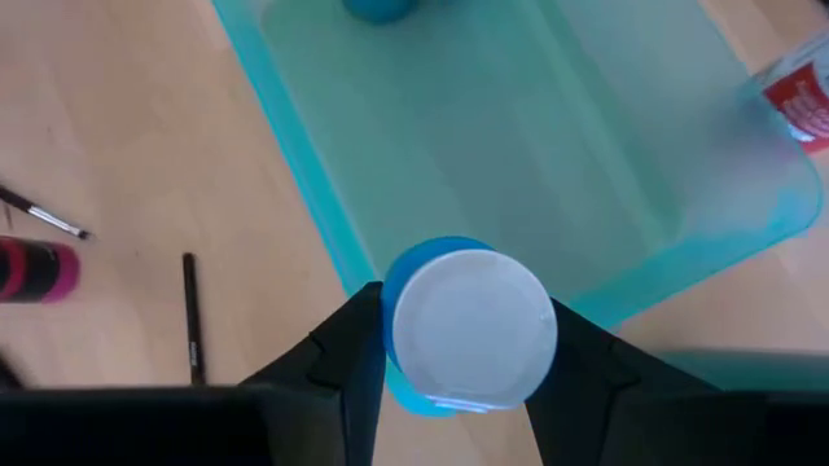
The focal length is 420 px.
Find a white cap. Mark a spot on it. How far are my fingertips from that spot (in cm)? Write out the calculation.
Where the fingertips would meet: pixel (453, 301), depth ≈ 10.9 cm
White cap: pixel (473, 328), depth ≈ 6.3 cm
Ahead = object depth - fingertip depth = 6.3 - 10.9 = -4.6 cm
Right of the fingertips ≈ -0.1 cm
Down from the fingertips ≈ -0.4 cm
Total distance = √(ahead² + right² + down²) = √((-4.6)² + (-0.1)² + (-0.4)²) = 4.6 cm
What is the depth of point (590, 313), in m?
0.222
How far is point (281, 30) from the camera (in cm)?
25.4
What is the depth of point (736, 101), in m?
0.237
